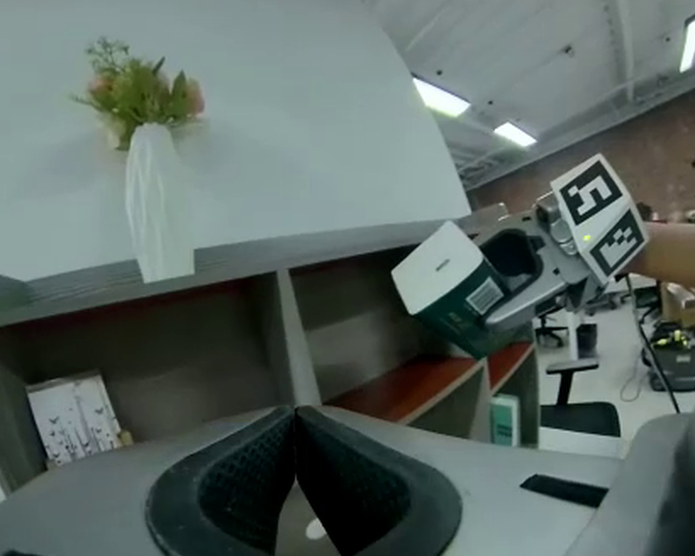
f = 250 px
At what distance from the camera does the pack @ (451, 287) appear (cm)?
23.9 cm.
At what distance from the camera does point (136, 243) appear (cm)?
21.8 cm.
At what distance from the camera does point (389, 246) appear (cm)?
34.0 cm.
